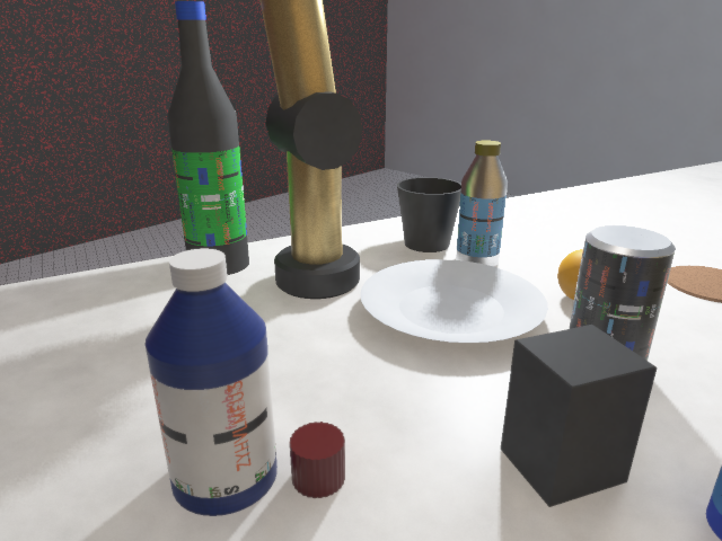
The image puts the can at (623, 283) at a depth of 41.8 centimeters.
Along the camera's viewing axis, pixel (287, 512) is 33.5 centimeters out.
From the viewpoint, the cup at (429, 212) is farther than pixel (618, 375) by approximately 38.6 centimeters.
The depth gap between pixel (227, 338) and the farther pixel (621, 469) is 5.2 centimeters.
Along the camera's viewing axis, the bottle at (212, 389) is 29.6 centimeters out.
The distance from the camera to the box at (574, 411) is 31.0 centimeters.
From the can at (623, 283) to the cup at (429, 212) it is 31.5 centimeters.
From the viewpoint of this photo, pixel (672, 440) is 39.5 centimeters away.
